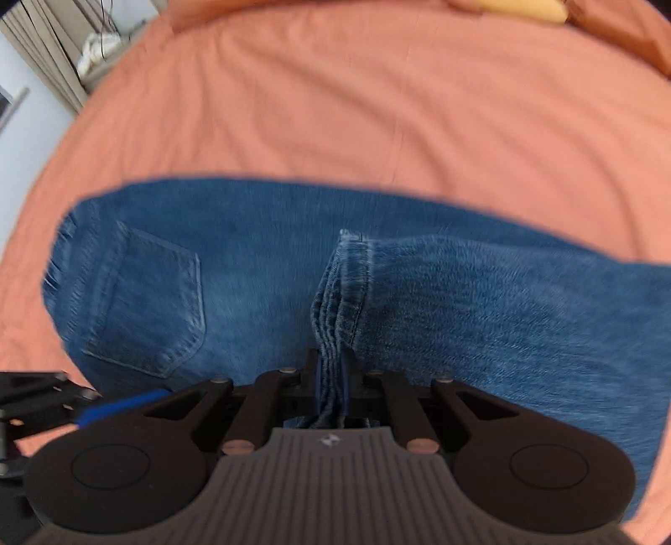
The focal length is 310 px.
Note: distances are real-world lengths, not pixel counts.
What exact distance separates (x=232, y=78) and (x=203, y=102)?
58mm

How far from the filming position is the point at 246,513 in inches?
1.52

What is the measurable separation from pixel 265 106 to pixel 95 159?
0.348m

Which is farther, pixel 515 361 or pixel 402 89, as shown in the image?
pixel 402 89

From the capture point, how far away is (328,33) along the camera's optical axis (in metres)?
0.363

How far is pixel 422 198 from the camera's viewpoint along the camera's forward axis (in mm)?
234

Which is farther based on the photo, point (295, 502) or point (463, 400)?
point (463, 400)

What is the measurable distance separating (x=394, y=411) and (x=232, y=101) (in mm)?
430

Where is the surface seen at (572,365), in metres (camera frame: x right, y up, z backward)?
(0.146, -0.049, -0.147)

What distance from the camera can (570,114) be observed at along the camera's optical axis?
0.790 feet

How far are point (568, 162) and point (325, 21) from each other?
17.02 inches

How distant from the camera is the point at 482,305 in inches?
6.34

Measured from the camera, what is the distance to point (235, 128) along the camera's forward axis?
13.12 inches

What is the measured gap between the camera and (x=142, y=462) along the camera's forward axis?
0.046m

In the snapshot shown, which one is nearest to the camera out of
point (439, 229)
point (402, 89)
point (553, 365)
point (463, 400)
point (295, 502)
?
point (295, 502)

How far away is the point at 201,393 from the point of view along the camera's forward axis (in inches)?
3.23

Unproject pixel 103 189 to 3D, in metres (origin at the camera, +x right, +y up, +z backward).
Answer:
(-0.361, 0.149, -0.364)
